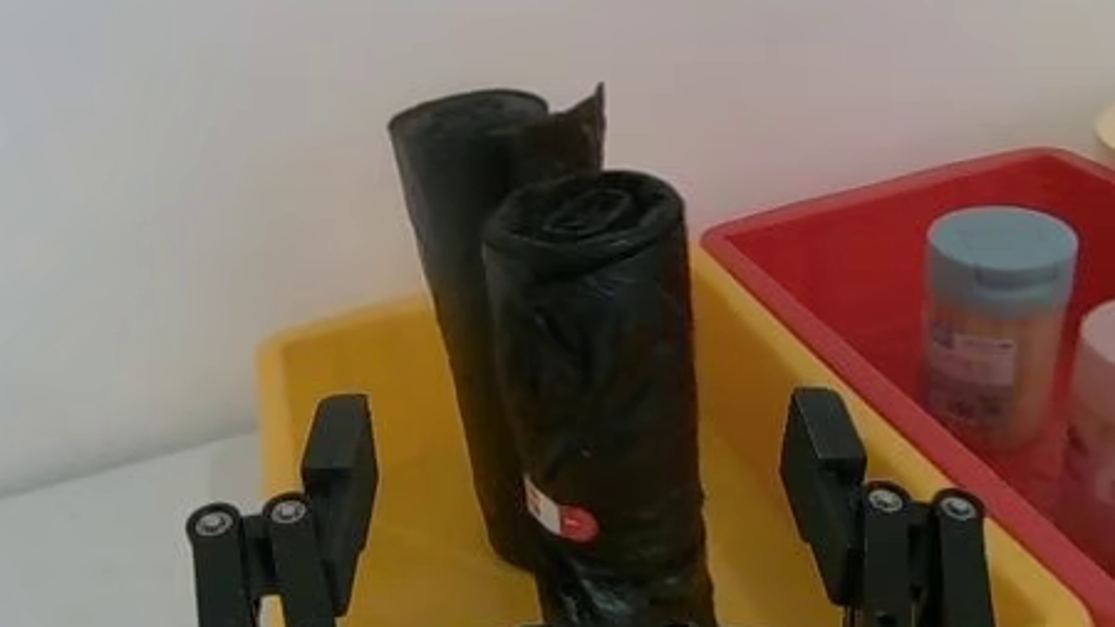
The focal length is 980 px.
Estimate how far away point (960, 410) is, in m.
0.362
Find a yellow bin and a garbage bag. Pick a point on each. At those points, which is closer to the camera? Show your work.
Yellow bin: pixel (429, 586), depth ≈ 34.8 cm
Garbage bag: pixel (583, 251), depth ≈ 19.7 cm
Depths: 19.7 < 34.8
Closer: garbage bag
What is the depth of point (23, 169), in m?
0.390
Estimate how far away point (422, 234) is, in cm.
28.9
